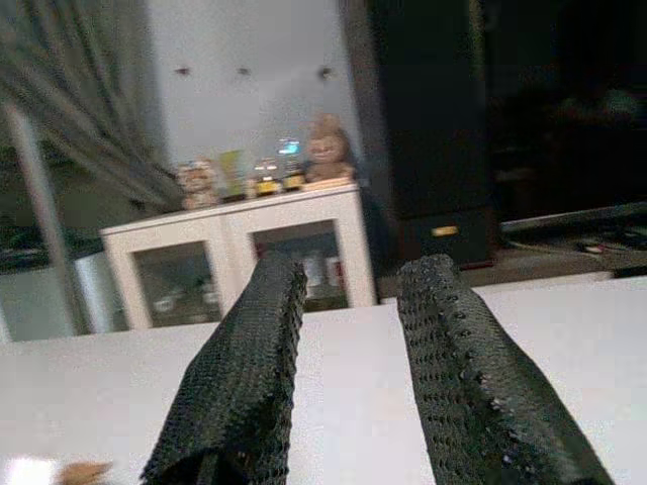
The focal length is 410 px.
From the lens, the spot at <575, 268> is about 97 cm away.
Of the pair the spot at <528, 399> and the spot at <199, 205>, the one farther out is the spot at <199, 205>.
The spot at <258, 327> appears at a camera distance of 7 cm.
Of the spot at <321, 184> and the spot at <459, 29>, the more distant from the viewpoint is the spot at <321, 184>.
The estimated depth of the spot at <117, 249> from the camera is 116 cm.
